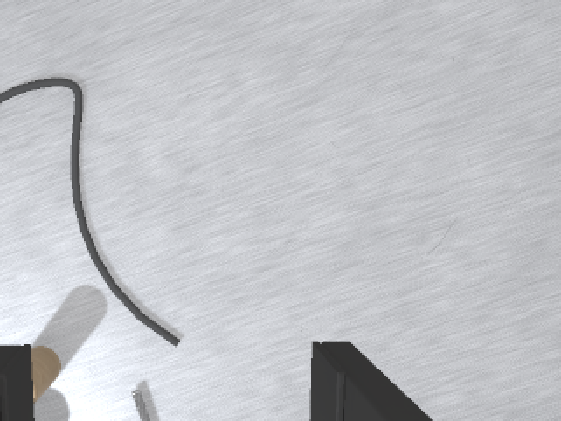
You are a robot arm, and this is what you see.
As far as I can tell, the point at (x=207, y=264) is 13 in from the camera.
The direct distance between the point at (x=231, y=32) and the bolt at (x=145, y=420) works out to 10 in.
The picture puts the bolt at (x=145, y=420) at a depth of 13 in.
